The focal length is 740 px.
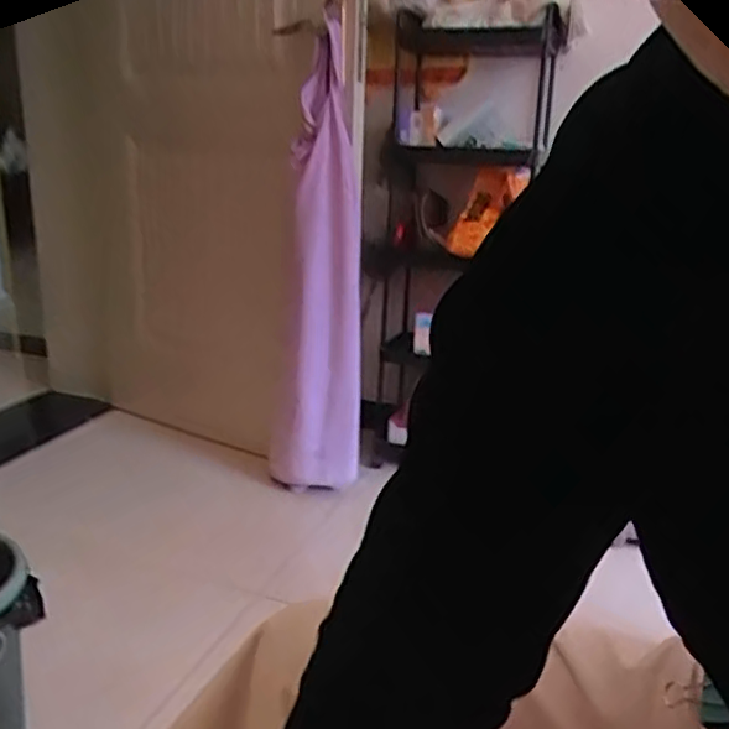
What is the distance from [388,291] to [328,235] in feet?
1.01

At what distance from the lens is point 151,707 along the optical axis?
1.21 m

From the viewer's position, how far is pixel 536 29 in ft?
4.87

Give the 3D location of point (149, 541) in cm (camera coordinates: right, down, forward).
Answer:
(-41.1, 33.8, 140.8)

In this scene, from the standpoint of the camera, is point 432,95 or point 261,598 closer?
point 261,598

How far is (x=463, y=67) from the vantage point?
1.65 meters

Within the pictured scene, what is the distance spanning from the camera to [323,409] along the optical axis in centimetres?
156.4

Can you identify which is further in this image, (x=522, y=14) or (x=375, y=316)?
(x=375, y=316)

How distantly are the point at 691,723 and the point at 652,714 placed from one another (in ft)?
0.06

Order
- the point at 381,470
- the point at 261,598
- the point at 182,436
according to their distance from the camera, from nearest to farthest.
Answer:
1. the point at 261,598
2. the point at 381,470
3. the point at 182,436

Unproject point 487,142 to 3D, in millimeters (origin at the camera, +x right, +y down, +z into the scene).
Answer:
(261, -471, 1587)

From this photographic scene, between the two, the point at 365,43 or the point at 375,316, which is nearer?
the point at 365,43

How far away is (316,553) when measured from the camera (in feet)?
4.89

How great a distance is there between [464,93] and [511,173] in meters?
0.22

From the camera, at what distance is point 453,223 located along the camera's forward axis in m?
1.63

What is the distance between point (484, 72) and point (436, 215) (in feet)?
1.13

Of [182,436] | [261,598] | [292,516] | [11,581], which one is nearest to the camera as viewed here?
[11,581]

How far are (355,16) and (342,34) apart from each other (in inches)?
1.80

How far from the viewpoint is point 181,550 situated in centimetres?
140.9

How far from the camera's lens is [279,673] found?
53.5 centimetres

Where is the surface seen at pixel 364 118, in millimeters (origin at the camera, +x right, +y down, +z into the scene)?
(0, -497, 1504)

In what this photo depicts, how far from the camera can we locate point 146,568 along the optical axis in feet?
4.38

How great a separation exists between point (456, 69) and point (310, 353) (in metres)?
0.71
